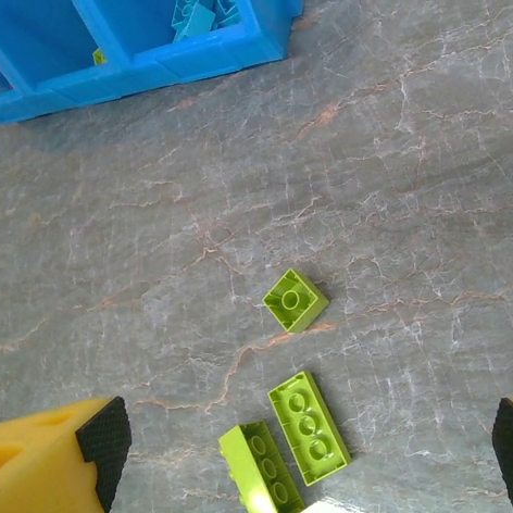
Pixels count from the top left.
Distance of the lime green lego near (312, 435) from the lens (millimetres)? 271
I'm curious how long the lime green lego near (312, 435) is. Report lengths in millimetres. 64
